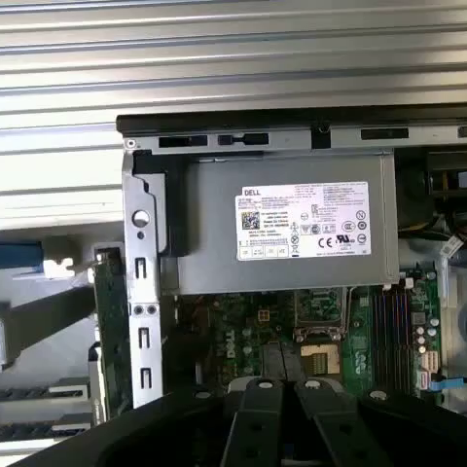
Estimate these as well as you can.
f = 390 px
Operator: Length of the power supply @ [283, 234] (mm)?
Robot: 120 mm
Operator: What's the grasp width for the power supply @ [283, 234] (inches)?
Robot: 3.0 in
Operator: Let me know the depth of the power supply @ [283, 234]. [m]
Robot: 0.223 m
